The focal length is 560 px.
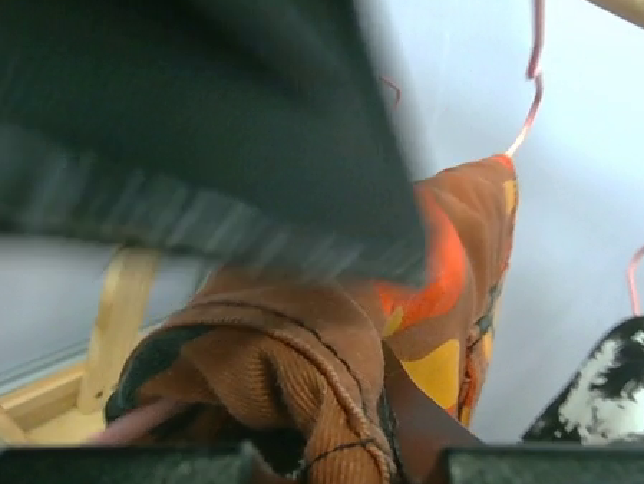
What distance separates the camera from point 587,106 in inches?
21.87

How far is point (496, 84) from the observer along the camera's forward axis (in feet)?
1.974

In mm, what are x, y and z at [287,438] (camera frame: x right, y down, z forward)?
(-5, 28, 80)

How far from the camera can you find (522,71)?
1.921ft

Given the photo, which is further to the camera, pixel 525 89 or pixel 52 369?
pixel 52 369

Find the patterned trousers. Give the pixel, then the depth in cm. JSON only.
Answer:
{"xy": [342, 401], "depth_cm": 7.9}

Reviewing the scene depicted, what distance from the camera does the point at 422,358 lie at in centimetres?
14.7

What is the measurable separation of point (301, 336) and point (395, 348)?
54 millimetres

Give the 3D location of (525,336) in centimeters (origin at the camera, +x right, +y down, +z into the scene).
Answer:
(23.8, 11.1, 63.6)

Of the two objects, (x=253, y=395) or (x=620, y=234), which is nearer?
(x=253, y=395)

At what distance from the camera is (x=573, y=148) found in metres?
0.570

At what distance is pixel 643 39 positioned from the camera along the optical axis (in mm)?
518

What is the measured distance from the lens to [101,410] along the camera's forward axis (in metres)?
0.603

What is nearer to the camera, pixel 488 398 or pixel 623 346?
pixel 623 346

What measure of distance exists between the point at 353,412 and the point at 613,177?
22.25 inches

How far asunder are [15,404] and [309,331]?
0.538 meters

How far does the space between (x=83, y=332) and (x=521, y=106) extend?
0.589 meters

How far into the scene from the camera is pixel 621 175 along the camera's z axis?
548mm
